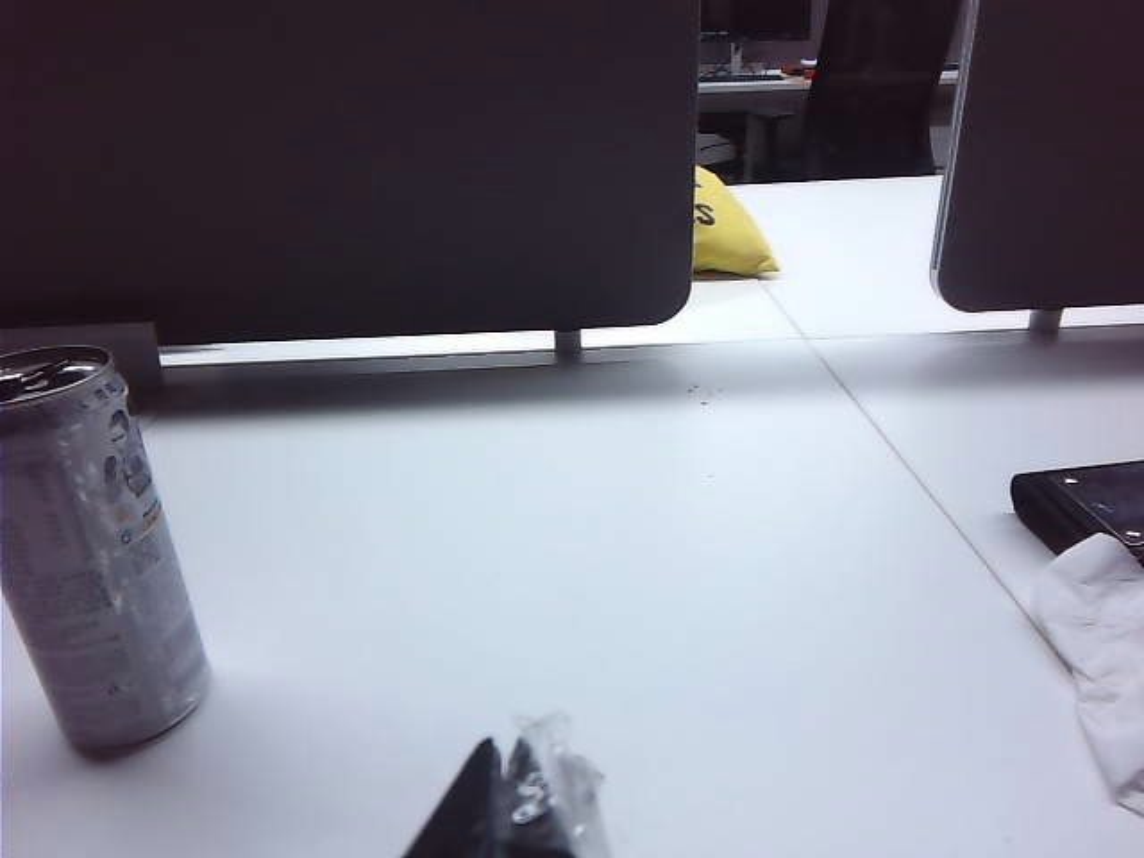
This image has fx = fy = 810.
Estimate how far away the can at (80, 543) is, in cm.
30.6
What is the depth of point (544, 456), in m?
0.52
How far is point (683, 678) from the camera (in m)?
0.34
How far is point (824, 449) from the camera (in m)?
0.52
